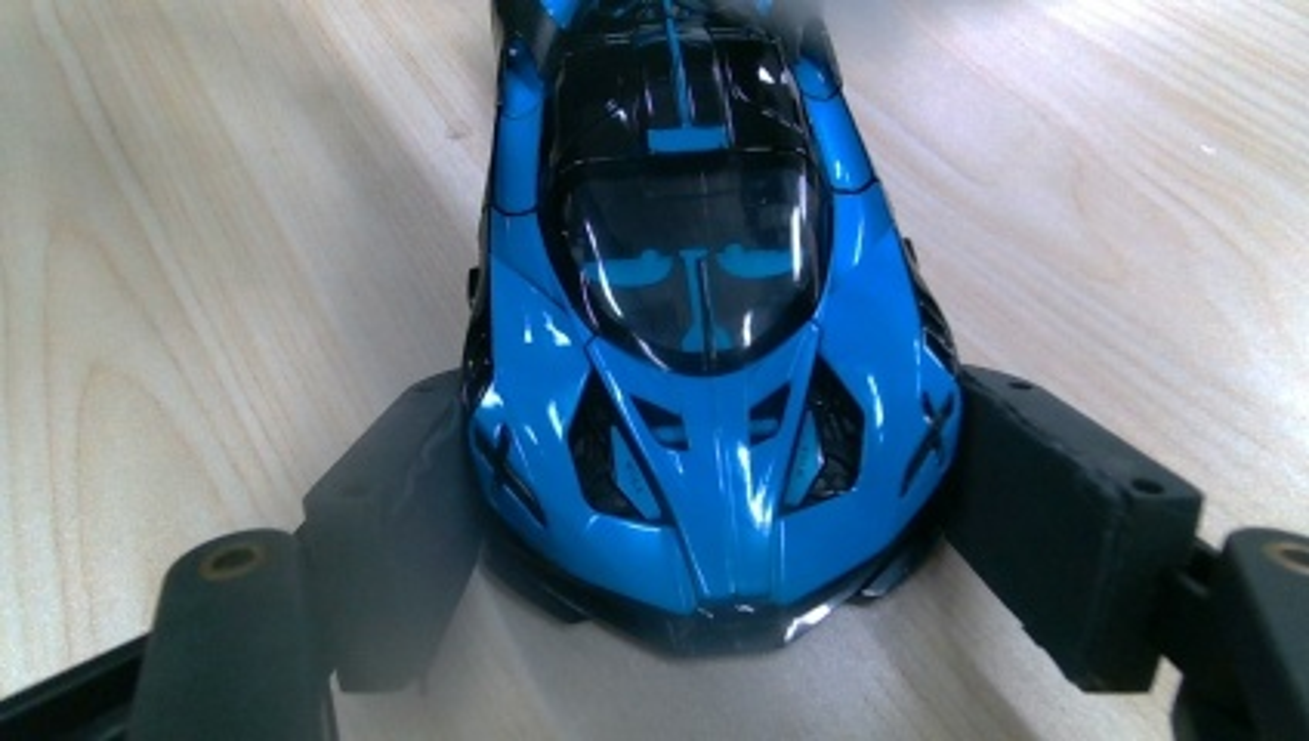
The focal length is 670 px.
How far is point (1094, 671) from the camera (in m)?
0.065
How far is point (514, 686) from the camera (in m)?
0.092
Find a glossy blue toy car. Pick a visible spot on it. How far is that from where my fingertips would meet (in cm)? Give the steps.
Where the fingertips would meet: at (706, 409), depth ≈ 11.2 cm
Glossy blue toy car: at (711, 368), depth ≈ 9.0 cm
Forward = object depth - fingertip depth = 9.0 - 11.2 = -2.2 cm
Right of the fingertips ≈ -0.1 cm
Down from the fingertips ≈ -0.7 cm
Distance = sqrt(forward^2 + right^2 + down^2) = sqrt((-2.2)^2 + (-0.1)^2 + (-0.7)^2) = 2.3 cm
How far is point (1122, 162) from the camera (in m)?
0.141
